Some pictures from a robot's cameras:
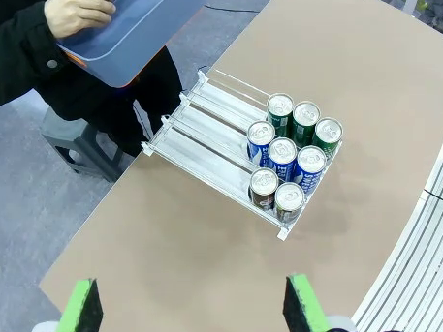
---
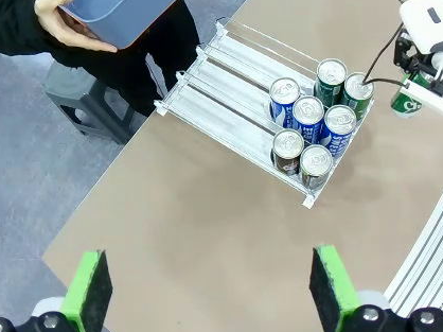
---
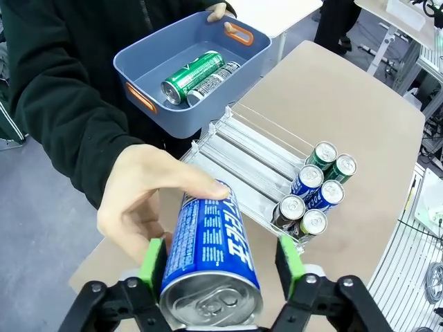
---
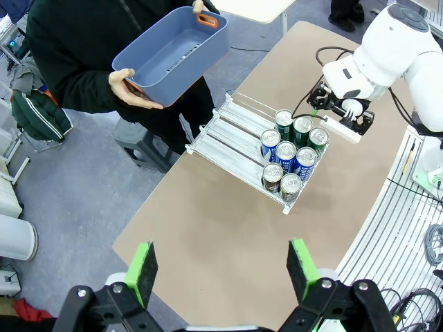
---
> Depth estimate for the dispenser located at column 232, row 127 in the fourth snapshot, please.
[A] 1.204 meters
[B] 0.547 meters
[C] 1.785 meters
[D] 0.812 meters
D
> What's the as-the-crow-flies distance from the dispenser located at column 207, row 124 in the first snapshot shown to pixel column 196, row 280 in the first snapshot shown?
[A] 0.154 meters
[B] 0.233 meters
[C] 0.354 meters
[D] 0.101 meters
C
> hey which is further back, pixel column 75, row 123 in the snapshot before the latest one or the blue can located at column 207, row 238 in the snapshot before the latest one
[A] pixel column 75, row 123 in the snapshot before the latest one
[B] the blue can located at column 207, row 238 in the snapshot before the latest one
A
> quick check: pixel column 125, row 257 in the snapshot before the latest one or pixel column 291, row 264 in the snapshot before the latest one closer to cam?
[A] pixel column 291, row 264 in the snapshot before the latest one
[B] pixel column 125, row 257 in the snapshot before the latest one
A
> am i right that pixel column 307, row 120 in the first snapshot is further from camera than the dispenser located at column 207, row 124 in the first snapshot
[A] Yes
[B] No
B
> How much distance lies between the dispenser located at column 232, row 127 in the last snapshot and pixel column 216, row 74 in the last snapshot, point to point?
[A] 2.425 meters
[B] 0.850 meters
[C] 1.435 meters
C
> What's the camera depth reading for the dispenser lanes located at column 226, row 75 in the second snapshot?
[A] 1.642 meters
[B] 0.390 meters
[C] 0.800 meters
C
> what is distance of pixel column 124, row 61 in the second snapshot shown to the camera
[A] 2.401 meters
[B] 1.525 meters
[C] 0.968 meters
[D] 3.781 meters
C
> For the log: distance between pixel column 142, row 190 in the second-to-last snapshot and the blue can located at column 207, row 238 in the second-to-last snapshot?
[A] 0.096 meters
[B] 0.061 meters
A
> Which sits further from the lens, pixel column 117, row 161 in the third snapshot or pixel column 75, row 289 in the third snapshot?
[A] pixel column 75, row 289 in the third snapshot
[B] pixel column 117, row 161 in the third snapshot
A
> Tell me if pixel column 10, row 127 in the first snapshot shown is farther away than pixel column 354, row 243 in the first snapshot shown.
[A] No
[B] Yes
B
